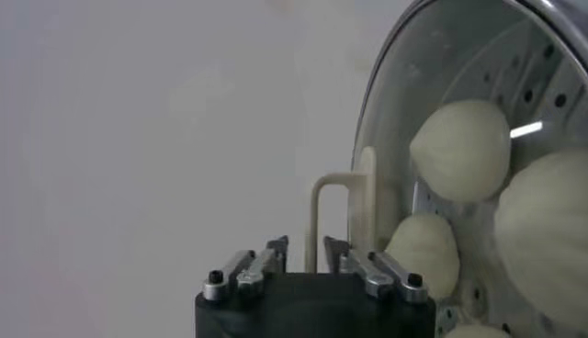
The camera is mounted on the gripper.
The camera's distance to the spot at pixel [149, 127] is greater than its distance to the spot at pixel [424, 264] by 32 cm.
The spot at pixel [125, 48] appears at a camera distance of 58 cm.
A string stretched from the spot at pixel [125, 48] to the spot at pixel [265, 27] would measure 28 cm.
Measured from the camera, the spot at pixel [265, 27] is 59 cm away.
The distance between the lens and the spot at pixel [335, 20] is 59 cm.
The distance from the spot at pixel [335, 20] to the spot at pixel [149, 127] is 41 cm.
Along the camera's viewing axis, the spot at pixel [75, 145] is 55 cm out.
